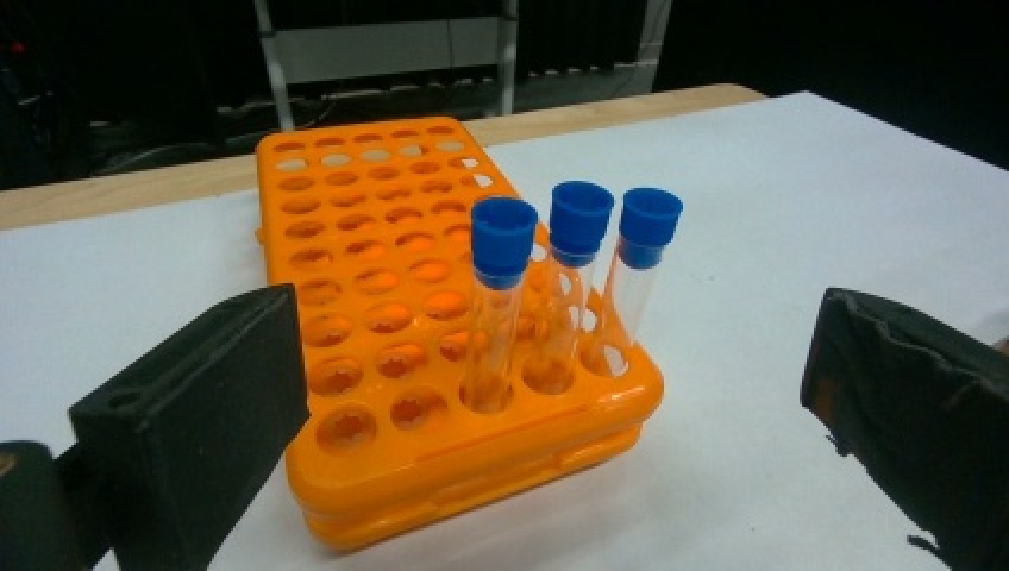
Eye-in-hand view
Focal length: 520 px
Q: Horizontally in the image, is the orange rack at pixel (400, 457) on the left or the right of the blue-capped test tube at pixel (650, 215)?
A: left
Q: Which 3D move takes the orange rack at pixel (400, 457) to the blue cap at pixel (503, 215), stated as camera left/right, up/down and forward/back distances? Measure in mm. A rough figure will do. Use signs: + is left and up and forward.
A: (-30, +67, -24)
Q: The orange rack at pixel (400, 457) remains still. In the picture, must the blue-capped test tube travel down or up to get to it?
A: down
